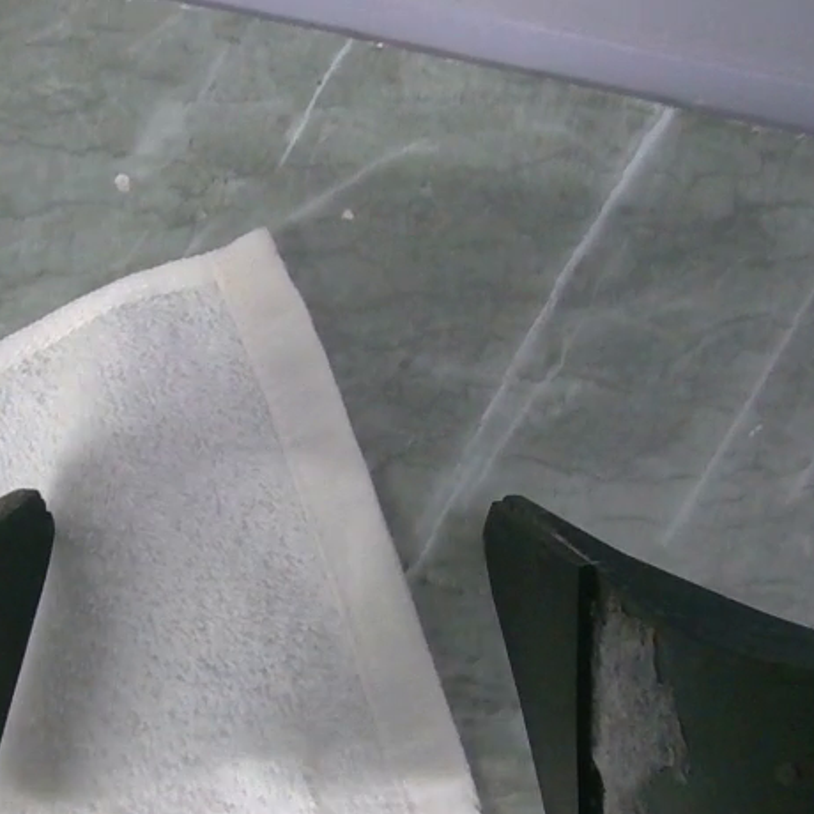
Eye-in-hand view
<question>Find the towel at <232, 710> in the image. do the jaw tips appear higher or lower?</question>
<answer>Higher</answer>
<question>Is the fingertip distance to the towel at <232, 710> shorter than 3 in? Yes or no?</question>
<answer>Yes</answer>
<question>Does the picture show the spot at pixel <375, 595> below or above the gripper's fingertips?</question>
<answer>Below</answer>
